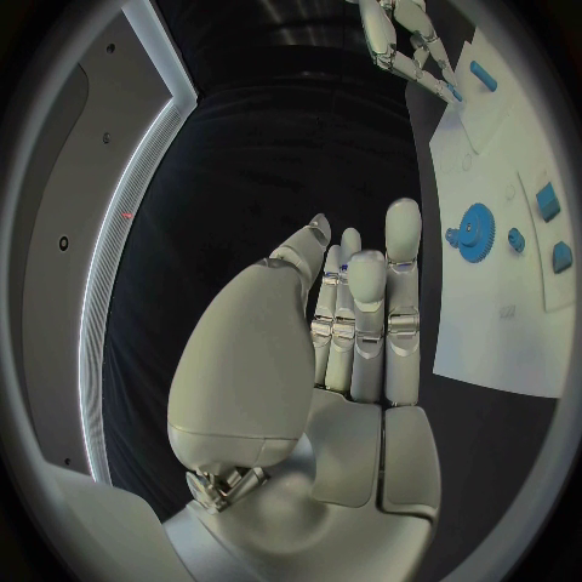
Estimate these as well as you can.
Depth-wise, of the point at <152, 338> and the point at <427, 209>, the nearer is the point at <427, 209>.
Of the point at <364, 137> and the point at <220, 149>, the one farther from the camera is the point at <220, 149>.
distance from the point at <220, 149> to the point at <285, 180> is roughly 18.7 in
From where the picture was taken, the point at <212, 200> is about 28.5 in away.
